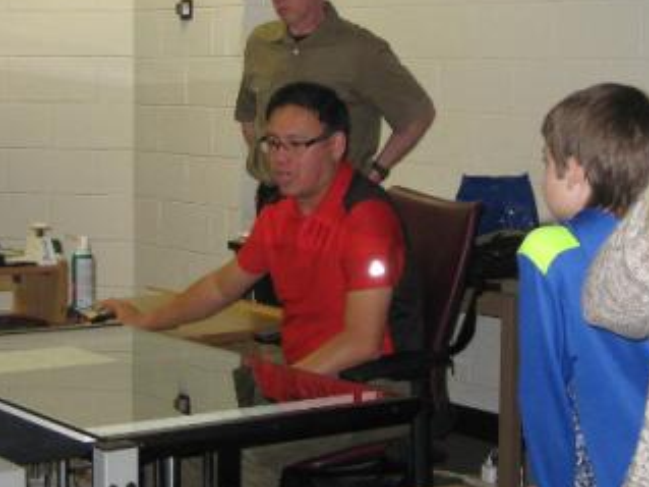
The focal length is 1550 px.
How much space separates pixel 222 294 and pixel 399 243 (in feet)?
1.84

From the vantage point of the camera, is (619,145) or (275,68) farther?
(275,68)

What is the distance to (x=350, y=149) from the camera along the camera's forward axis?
5.29 metres

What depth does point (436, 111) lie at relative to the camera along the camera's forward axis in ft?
18.8

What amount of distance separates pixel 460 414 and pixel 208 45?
1.84 meters

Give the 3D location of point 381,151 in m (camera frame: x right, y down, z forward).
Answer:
(0.19, -0.31, 5.29)

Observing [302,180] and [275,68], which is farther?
[275,68]

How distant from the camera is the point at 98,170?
684 centimetres

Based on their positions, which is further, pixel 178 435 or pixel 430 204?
pixel 430 204

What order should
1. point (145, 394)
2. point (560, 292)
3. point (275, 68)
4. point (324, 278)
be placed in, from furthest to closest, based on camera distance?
point (275, 68) → point (324, 278) → point (145, 394) → point (560, 292)

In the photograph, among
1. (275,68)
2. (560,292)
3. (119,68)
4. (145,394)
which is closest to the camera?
(560,292)

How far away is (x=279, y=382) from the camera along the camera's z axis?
268cm

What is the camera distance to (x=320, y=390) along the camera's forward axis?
103 inches

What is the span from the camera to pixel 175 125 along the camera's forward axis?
257 inches

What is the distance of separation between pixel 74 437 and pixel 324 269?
1.36 meters

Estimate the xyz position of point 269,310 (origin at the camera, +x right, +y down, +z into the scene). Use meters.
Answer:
(-0.15, 0.18, 4.15)

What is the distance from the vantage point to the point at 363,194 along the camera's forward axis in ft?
11.6

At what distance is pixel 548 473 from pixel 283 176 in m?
1.62

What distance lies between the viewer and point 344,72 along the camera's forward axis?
5326 mm

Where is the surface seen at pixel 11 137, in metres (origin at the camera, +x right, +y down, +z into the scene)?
(-1.38, -0.47, 6.84)

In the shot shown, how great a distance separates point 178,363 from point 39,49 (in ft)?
13.7

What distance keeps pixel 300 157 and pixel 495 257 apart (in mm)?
1268

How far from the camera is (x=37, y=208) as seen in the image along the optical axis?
22.6ft
